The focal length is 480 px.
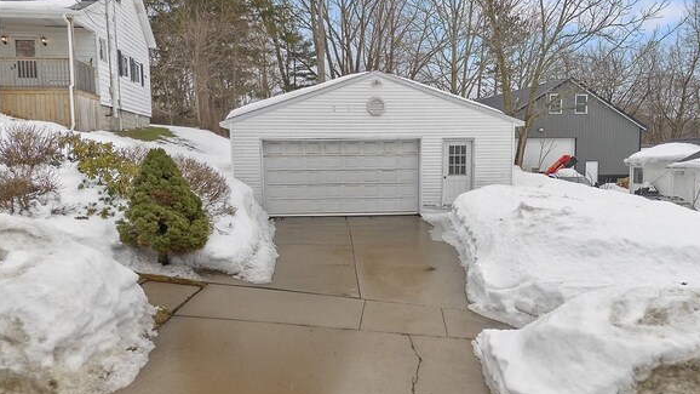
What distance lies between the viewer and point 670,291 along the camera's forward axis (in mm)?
4358

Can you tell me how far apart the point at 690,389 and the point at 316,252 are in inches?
263

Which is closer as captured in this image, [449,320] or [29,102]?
[449,320]

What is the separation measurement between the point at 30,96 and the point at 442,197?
1193 cm

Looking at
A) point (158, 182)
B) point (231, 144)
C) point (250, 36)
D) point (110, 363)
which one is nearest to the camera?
point (110, 363)

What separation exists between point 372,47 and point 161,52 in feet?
45.3

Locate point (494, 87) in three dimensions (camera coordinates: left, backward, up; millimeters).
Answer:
(-8343, -27722, 6274)

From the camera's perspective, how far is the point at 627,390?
337 cm

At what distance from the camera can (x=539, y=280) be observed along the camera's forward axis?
6.20 meters

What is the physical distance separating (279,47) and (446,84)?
12109 mm

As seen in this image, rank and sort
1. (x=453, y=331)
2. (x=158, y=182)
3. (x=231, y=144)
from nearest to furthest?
(x=453, y=331) < (x=158, y=182) < (x=231, y=144)

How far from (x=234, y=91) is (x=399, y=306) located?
27273mm

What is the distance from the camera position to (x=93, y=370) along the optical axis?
13.1 feet

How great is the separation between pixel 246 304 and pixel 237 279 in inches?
43.3

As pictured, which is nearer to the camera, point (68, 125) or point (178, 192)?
point (178, 192)

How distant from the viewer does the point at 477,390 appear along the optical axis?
4330mm

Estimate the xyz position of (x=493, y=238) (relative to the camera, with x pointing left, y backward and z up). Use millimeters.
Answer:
(-2434, -8135, -699)

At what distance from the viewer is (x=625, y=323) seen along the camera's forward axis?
3847 mm

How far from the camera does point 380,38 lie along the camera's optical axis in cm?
2824

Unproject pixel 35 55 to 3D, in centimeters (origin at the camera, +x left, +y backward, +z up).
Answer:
(1013, -1600, 457)

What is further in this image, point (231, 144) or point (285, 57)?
point (285, 57)

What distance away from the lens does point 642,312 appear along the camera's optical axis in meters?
4.02

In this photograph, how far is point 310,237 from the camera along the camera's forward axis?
10.7 metres
